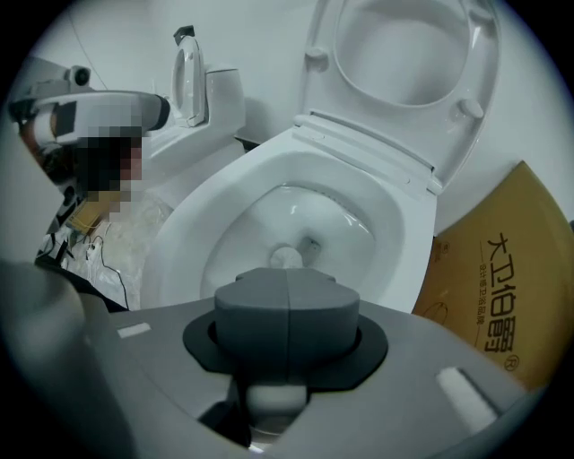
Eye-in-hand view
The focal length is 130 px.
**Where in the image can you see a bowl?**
(178, 241)

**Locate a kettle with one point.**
I can't see the kettle here.

